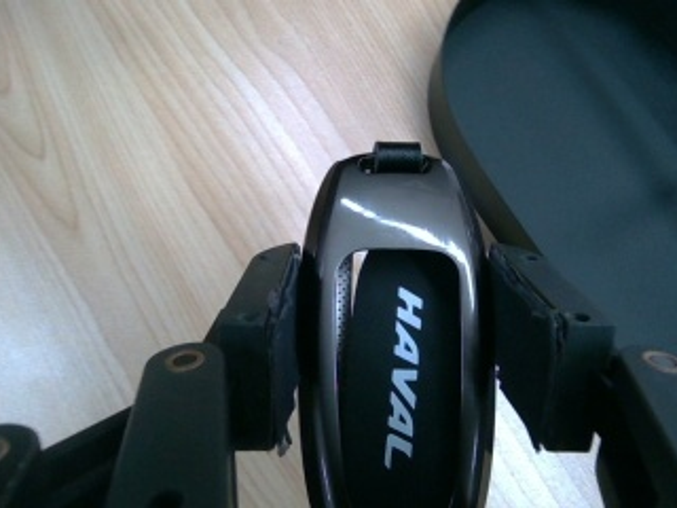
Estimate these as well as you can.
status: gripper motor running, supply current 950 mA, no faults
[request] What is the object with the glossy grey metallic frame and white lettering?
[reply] A Haval car key fob
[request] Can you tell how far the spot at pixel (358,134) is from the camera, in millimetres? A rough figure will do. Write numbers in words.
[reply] two hundred twenty-eight millimetres
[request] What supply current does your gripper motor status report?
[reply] 950 mA
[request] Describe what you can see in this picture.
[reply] Two black gripper fingers hold a Haval car key fob in a shiny grey case above a light wood-grain surface, with part of a dark tray-like container at the upper right.
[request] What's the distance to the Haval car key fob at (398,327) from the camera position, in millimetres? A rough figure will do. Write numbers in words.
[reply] eighty-three millimetres
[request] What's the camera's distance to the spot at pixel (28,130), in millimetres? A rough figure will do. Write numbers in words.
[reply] two hundred twenty-three millimetres
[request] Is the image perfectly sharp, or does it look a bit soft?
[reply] It looks a bit soft and grainy, though the large lettering is still readable.
